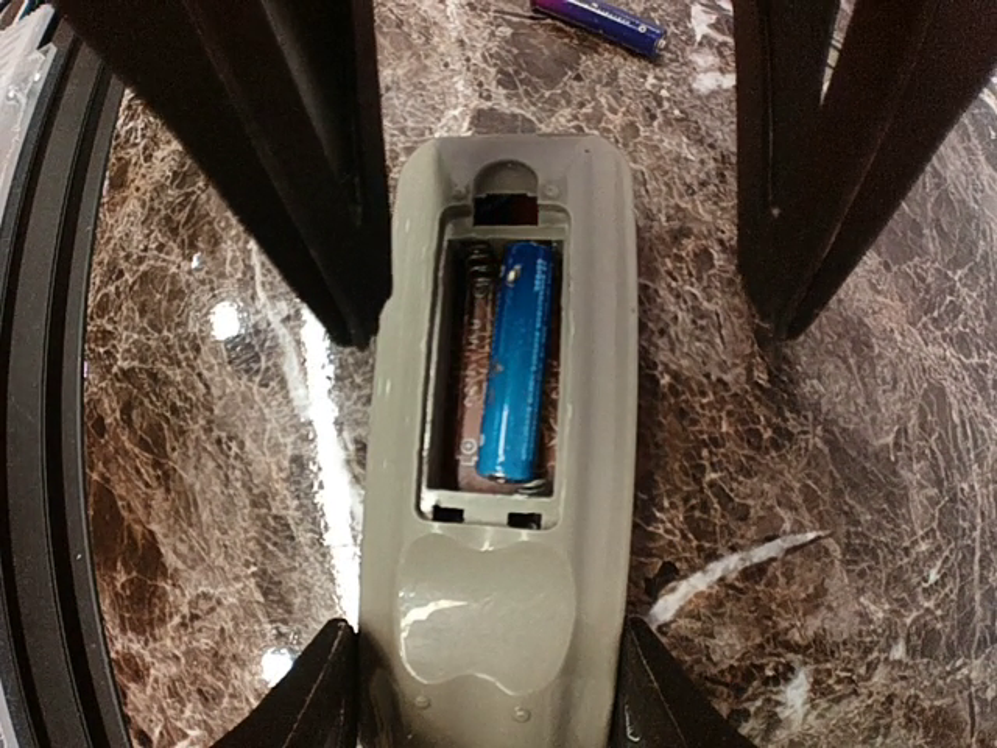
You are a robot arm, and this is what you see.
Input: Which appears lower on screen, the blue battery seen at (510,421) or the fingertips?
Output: The fingertips
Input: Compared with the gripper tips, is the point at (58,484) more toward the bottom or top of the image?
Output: Top
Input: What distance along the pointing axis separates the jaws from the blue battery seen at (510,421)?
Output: 0.6 inches
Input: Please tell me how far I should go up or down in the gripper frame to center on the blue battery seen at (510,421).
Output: 1.6 inches up
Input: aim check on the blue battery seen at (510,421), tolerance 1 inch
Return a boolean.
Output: False
